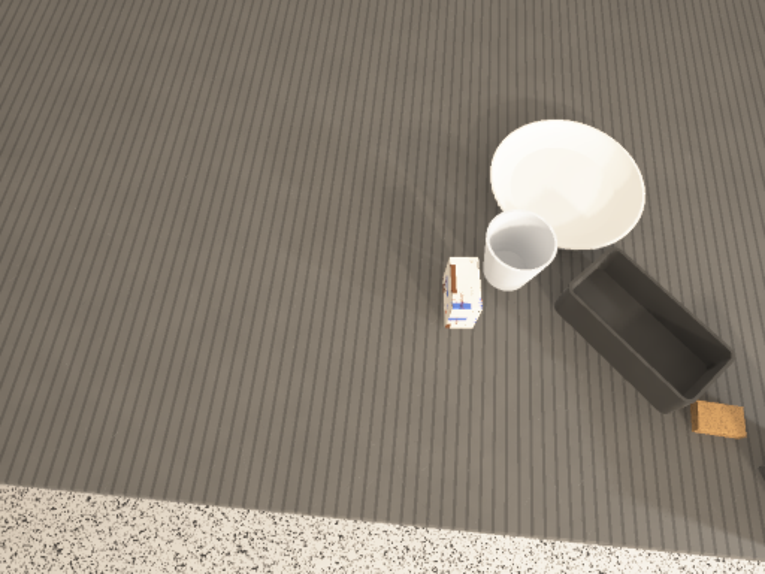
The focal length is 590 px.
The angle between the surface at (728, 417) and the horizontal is 0 deg.
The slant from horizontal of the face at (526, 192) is 0 deg.
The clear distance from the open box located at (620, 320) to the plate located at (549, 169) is 0.016 m.
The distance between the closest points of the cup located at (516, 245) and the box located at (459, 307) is 0.011 m.
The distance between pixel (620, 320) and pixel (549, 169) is 0.223 m.
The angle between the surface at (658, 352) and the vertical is 90 deg.
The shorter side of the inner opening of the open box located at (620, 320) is 0.081 m.
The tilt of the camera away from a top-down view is 25 deg.
